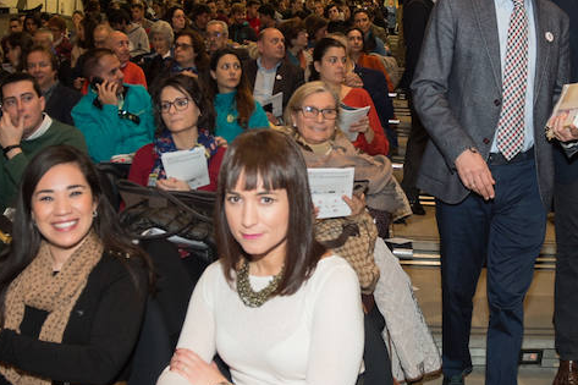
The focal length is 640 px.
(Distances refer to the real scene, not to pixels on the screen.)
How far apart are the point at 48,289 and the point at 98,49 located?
284cm

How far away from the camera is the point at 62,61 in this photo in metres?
6.62

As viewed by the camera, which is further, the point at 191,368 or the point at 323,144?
the point at 323,144

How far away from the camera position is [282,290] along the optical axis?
151 centimetres

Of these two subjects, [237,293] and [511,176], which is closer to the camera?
[237,293]

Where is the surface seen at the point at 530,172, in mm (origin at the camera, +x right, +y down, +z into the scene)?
(856, -69, 2224)

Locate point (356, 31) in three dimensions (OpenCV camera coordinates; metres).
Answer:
(0.69, -1.65, 6.47)

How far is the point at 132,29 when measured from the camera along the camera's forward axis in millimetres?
8161

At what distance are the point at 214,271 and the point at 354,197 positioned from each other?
1018 millimetres

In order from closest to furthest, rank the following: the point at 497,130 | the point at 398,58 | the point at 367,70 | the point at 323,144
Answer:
the point at 497,130
the point at 323,144
the point at 367,70
the point at 398,58

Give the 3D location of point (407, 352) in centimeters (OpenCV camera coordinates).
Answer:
(44, 59, 236)

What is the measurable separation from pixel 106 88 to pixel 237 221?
2.96 meters

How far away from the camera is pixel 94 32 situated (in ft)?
20.5

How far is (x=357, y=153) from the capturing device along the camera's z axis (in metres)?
3.10

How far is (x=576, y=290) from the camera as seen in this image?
2546 mm

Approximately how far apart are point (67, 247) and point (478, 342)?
2.10 meters

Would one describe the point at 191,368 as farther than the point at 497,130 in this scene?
No

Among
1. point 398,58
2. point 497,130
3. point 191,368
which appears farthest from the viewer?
point 398,58

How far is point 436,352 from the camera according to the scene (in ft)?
7.88

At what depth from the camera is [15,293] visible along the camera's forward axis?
189 centimetres

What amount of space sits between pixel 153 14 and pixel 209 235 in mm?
10541

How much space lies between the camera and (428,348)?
2.41 meters

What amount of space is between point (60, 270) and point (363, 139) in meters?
2.51
